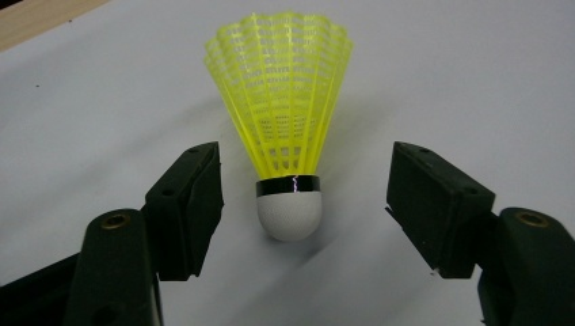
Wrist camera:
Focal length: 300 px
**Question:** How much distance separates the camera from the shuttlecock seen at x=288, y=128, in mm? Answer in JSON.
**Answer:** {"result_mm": 113}

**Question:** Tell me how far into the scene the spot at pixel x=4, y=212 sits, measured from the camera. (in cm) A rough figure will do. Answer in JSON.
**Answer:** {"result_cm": 14}

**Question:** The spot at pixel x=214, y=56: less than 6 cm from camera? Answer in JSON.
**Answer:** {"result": false}

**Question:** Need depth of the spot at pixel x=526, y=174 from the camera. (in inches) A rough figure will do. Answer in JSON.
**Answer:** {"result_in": 5}

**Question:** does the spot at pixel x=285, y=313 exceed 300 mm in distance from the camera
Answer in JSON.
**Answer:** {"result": false}

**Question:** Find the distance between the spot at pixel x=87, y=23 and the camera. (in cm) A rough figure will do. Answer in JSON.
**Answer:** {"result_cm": 20}

